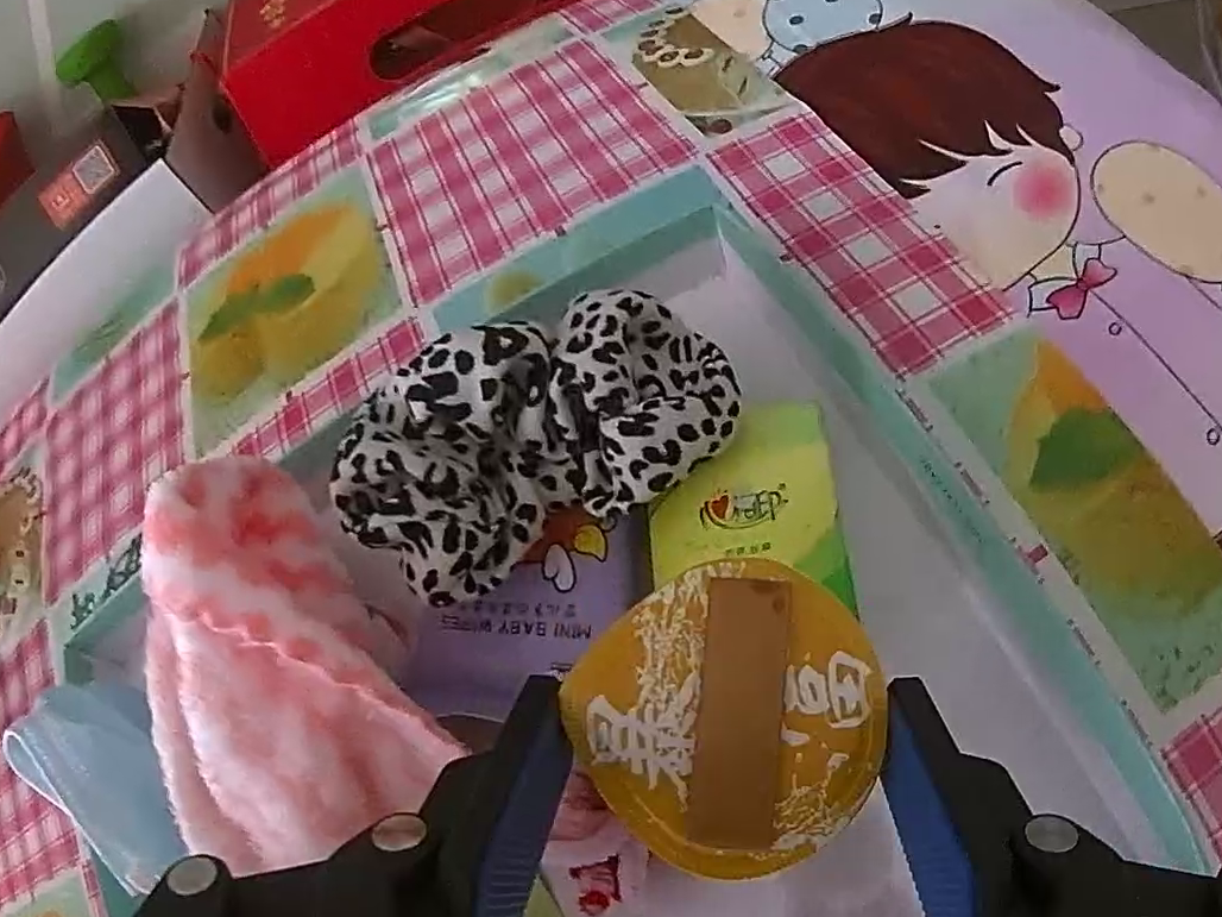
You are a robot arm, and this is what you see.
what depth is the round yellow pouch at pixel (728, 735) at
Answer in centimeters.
10.6 cm or so.
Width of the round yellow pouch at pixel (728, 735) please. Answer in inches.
Probably around 1.9 in.
